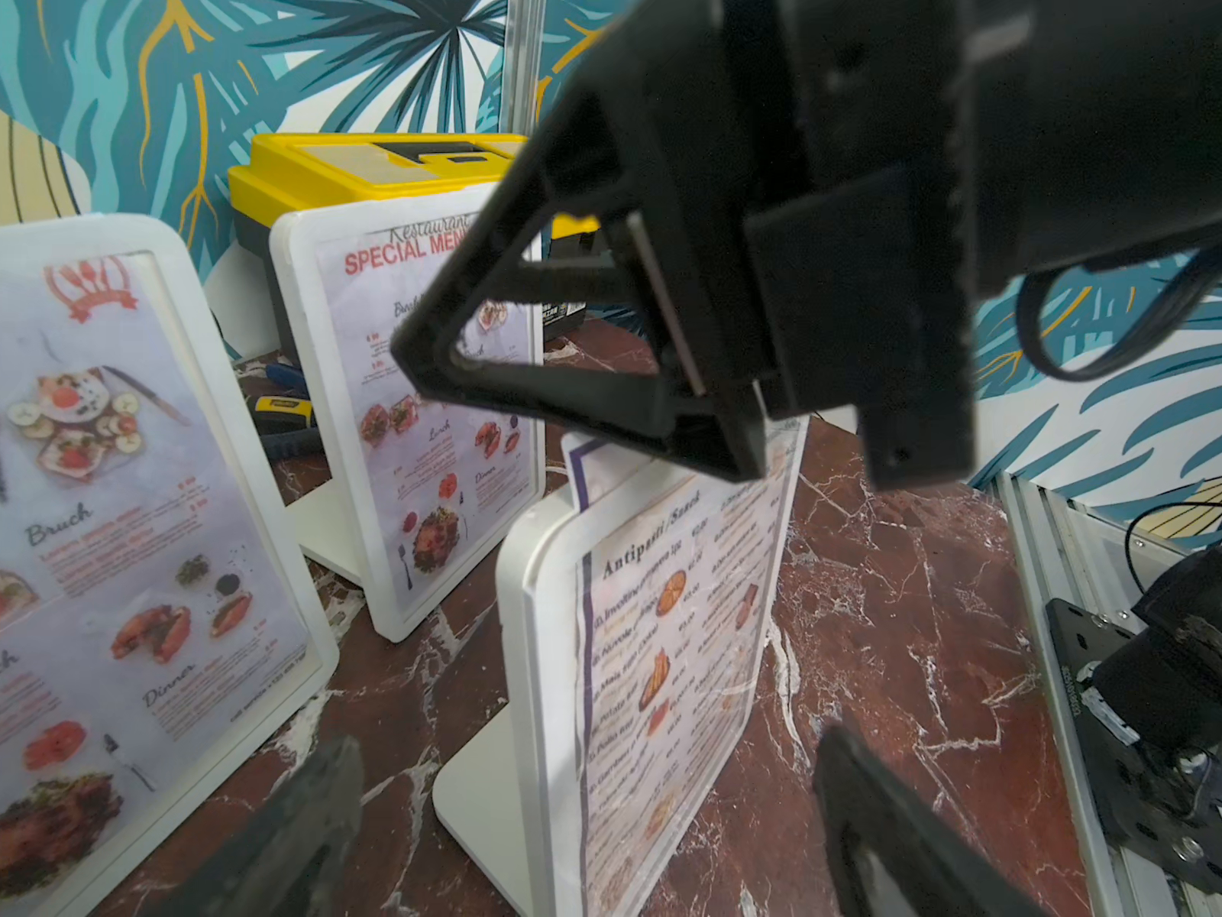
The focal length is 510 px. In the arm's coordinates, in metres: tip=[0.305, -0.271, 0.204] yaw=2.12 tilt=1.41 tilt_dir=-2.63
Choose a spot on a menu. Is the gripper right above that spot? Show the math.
Menu: pixel (77, 616)
Where the gripper would land: (531, 899)
Gap right in the image ≈ -0.165 m
Gap up in the image ≈ 0.067 m
Image right, in the arm's axes = (cos(yaw), sin(yaw)) = (cos(2.12), sin(2.12)) = (-0.522, 0.853)
Image up, in the arm's axes = (-sin(yaw), cos(yaw)) = (-0.853, -0.522)
Move = gap right × image right + gap up × image up = -0.165 × (-0.522, 0.853) + 0.067 × (-0.853, -0.522) = (0.029, -0.176) m
New position = tip + move = (0.305, -0.271) + (0.029, -0.176) = (0.334, -0.447) m
Distance to move = √(0.029² + (-0.176)²) = 0.178 m
Lined up (within 0.02 m)? 0.178 ≥ 0.02, so no
